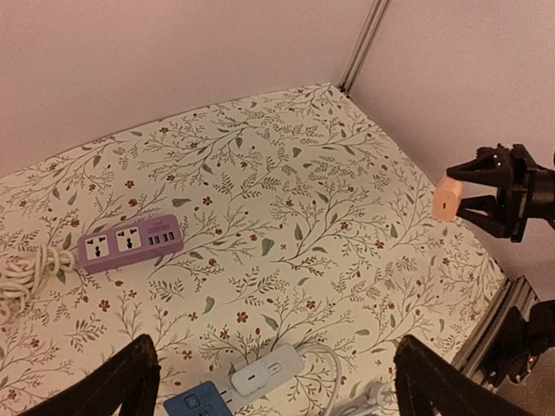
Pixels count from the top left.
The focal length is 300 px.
The estimated depth of the spot at pixel (453,94) from the camera is 57.4cm.
When the spot at pixel (159,338) and the spot at pixel (312,295) are compared by distance to the camera, the closer is the spot at pixel (159,338).
The distance from the camera to the spot at pixel (257,388) is 31.2cm.
